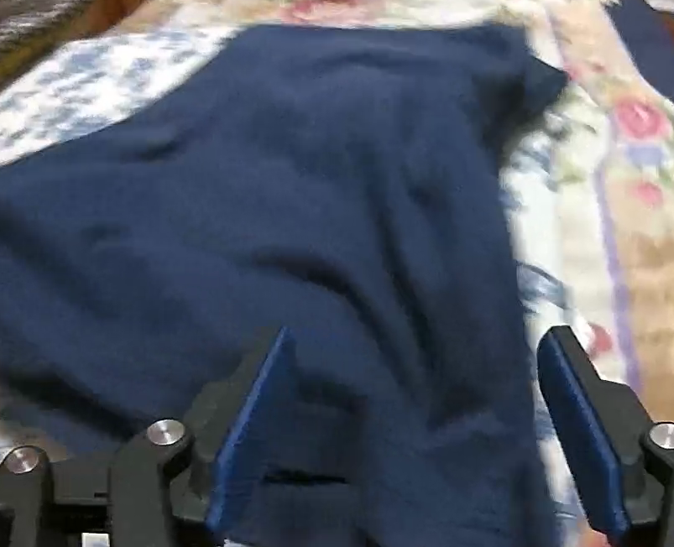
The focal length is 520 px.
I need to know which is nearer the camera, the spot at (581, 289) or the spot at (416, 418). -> Of the two, the spot at (581, 289) and the spot at (416, 418), the one nearest the camera is the spot at (416, 418).
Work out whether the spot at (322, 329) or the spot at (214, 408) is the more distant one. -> Depth comparison of the spot at (322, 329) and the spot at (214, 408): the farther is the spot at (322, 329).
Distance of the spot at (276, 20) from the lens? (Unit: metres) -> The spot at (276, 20) appears at a camera distance of 1.165 meters.
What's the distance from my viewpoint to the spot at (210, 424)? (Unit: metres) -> Along the camera's viewing axis, the spot at (210, 424) is 0.083 meters out.
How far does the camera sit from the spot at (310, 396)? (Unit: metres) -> In camera coordinates, the spot at (310, 396) has a depth of 0.164 meters.
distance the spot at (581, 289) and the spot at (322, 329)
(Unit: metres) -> The segment joining the spot at (581, 289) and the spot at (322, 329) has a length of 0.427 meters.
